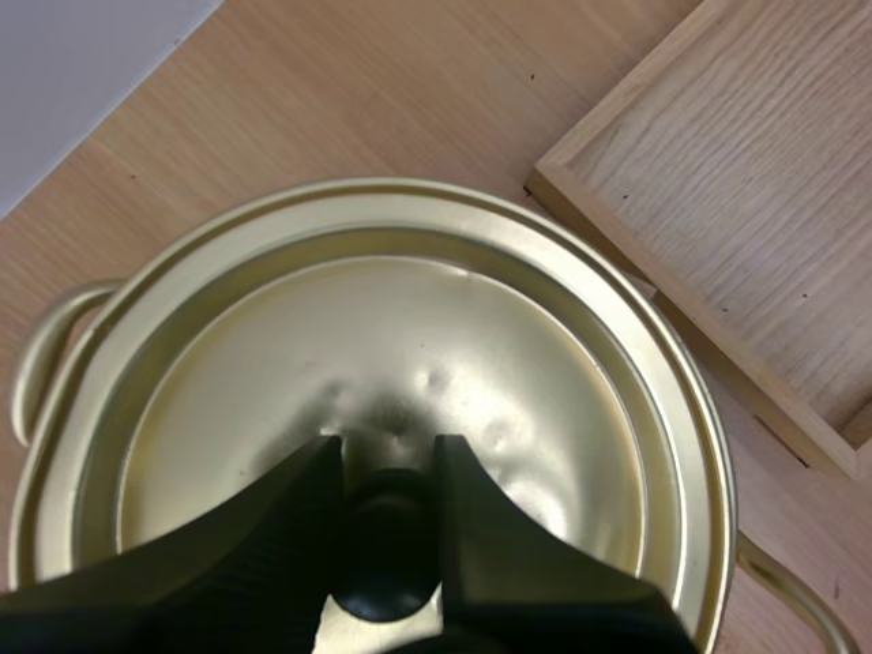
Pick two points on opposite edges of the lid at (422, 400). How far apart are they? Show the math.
Actual size ≈ 16.2 cm
Edges: (66, 367), (720, 429)
Size in the image = √((720 − 66)² + (429 − 367)²) = 657 px
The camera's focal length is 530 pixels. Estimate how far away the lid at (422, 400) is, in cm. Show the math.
Depth = focal length × actual size ÷ size in the image = 530 × 16.2 ÷ 657 = 13.1 cm
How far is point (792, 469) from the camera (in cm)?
21.0
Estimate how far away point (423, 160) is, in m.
0.219
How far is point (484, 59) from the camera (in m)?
0.220
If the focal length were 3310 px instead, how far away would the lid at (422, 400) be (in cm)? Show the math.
Depth = focal length × actual size ÷ size in the image = 3310 × 16.2 ÷ 657 = 81.6 cm
